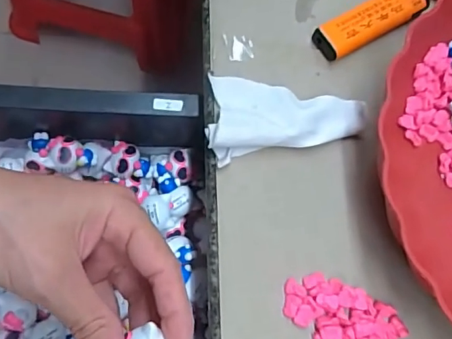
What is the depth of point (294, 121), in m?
0.27
